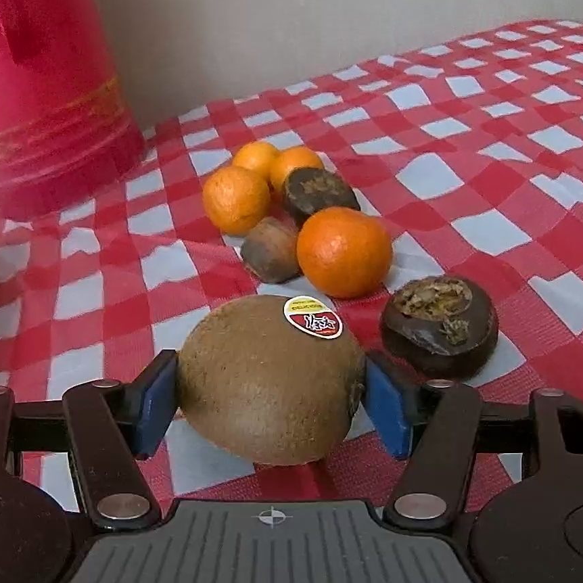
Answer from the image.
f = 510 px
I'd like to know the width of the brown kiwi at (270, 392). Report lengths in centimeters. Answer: 5.0 cm
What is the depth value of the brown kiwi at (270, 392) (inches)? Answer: 4.7 in
